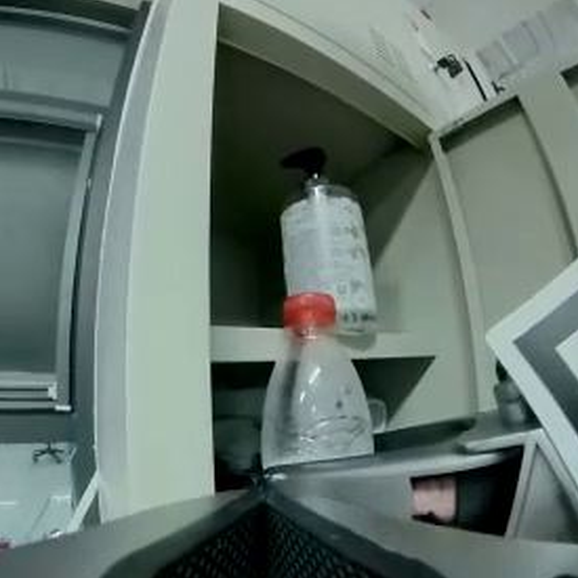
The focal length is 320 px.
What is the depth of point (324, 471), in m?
0.118
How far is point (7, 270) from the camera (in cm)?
72.5
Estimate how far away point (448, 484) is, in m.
0.088
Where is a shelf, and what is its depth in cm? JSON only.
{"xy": [244, 345], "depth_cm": 18.5}
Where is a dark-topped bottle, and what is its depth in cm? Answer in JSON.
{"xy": [328, 253], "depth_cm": 22.5}
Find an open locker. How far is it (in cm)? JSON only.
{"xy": [158, 215], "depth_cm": 11.2}
